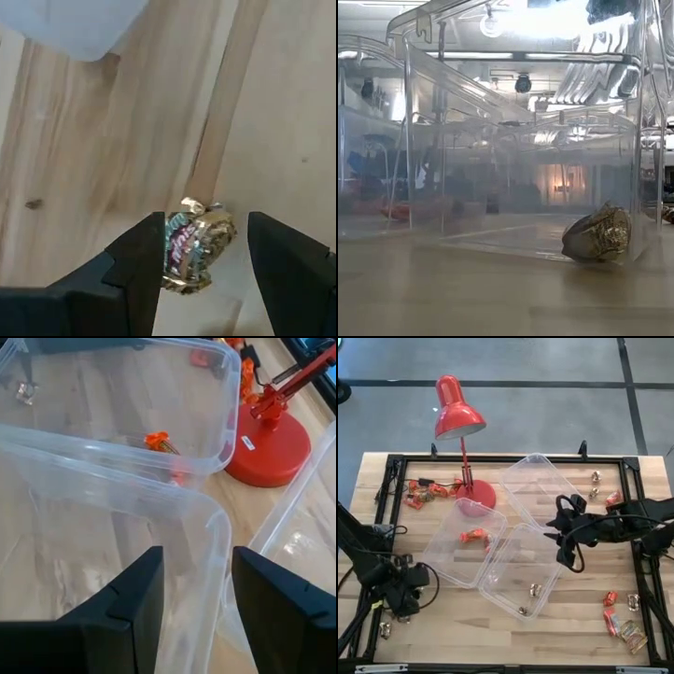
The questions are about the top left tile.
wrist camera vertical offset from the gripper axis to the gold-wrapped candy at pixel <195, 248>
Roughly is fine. 0.02 m down
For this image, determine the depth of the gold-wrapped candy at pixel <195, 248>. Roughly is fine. 0.13 m
